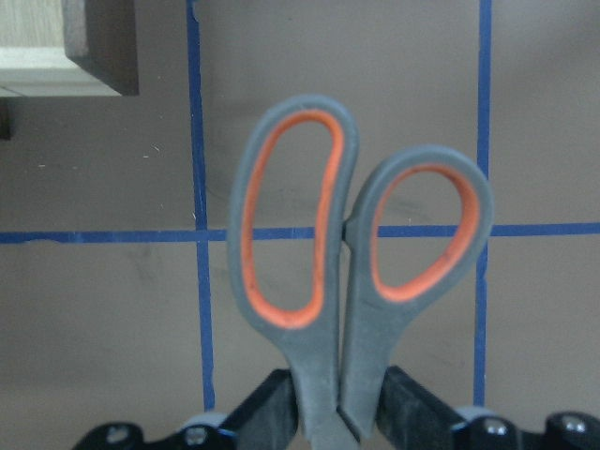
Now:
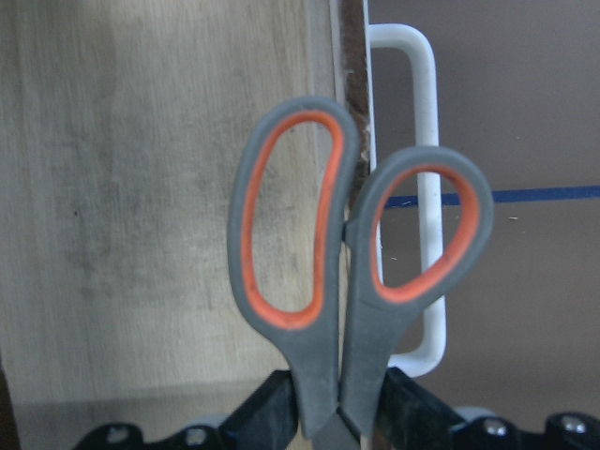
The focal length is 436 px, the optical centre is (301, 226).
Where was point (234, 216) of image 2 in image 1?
moved
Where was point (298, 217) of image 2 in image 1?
out of view
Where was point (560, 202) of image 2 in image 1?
out of view
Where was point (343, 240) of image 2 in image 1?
moved
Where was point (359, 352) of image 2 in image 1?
moved
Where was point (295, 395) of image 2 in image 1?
moved
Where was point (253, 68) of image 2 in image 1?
out of view
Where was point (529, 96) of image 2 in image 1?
out of view
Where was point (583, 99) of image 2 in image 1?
out of view
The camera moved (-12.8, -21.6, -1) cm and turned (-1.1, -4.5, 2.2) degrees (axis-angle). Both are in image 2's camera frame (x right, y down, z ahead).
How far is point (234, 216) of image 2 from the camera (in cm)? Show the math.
In image 1: it moved, so can't triangulate
Depth by eye ~ 14.0 cm
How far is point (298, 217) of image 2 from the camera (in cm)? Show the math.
In image 1: out of view, so can't triangulate
Depth by eye ~ 23.9 cm
